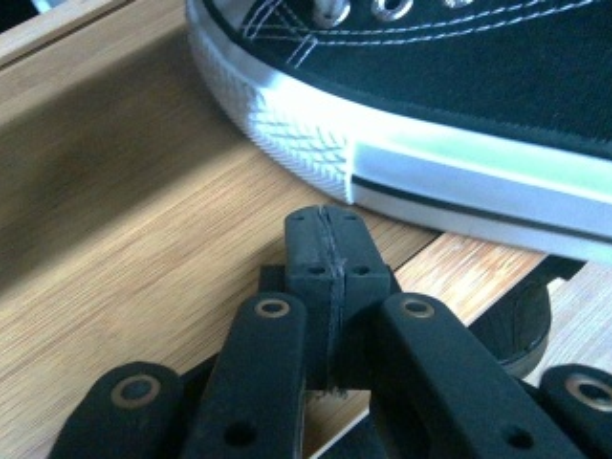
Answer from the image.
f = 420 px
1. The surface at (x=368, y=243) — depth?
87 mm
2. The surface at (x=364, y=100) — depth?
106 mm
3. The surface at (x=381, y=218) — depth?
128 mm
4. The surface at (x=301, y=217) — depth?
100 mm
